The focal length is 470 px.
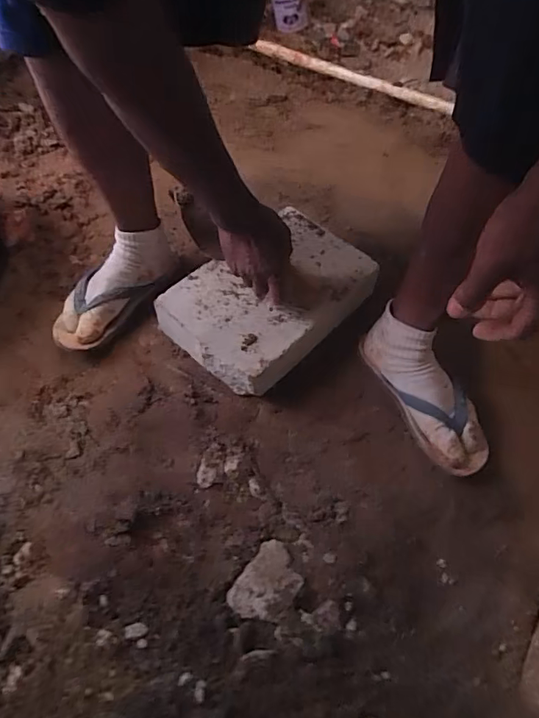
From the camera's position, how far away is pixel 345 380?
746mm

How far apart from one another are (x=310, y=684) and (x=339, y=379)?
404 mm

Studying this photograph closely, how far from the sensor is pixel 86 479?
2.116 feet

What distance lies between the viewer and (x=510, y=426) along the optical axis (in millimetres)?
733

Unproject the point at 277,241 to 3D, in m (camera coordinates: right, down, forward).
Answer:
(0.011, -0.155, 0.623)

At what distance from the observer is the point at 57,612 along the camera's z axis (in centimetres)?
55.7

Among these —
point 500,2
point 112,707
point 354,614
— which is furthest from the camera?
point 354,614

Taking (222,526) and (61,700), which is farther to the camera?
(222,526)

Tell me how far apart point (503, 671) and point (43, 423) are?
0.645 meters

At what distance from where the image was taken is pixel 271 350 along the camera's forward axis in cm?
65.1

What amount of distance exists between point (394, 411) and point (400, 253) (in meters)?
0.342

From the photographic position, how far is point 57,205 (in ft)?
2.936

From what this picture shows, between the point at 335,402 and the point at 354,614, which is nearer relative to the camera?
the point at 354,614

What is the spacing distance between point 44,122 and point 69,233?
34.7cm

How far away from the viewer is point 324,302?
0.716 meters

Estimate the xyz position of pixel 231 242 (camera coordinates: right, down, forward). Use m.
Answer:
(-0.048, -0.147, 0.595)

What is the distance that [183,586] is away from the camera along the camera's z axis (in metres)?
0.572

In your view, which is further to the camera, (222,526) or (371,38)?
(371,38)

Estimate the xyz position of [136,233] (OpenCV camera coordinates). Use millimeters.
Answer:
(-199, -189, 711)

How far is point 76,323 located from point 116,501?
0.268 metres

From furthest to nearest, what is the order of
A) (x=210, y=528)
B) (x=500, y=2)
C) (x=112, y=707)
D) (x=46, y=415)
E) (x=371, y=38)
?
(x=371, y=38)
(x=46, y=415)
(x=210, y=528)
(x=112, y=707)
(x=500, y=2)

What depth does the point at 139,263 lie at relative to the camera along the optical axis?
732 mm

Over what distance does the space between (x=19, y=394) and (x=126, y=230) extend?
0.289 m
